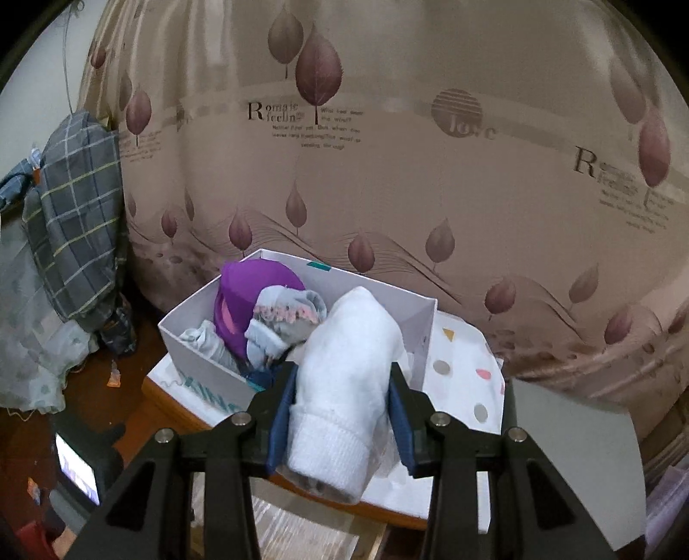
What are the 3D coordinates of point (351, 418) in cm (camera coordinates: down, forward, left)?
(4.5, 9.0, -0.4)

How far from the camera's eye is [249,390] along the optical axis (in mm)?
223

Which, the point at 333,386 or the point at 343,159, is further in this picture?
the point at 343,159

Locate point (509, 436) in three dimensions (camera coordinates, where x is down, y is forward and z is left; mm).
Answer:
(45, 64, -54)

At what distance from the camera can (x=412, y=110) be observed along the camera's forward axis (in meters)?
0.322

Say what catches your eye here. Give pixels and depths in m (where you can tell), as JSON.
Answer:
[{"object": "leaf-patterned curtain", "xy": [388, 151], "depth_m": 0.383}, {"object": "purple garment", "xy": [248, 297], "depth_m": 0.315}, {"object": "rolled white knitted garment", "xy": [345, 401], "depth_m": 0.094}, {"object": "white shoe box", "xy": [203, 362], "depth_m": 0.239}, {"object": "lit phone screen", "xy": [78, 472]}]

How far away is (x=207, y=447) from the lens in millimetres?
67

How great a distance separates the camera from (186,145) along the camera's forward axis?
47.7 cm

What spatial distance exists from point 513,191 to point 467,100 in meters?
0.156

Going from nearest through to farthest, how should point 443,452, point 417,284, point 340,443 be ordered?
point 443,452
point 340,443
point 417,284

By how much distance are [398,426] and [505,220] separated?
40.7cm

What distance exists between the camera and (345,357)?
107 mm

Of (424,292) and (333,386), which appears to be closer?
(333,386)

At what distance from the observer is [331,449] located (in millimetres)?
83

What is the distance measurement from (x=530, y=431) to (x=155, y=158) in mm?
1050

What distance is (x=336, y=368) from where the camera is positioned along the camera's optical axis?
0.104 m

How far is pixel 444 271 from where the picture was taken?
0.481 m

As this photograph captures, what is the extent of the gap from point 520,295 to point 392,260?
10.51 inches
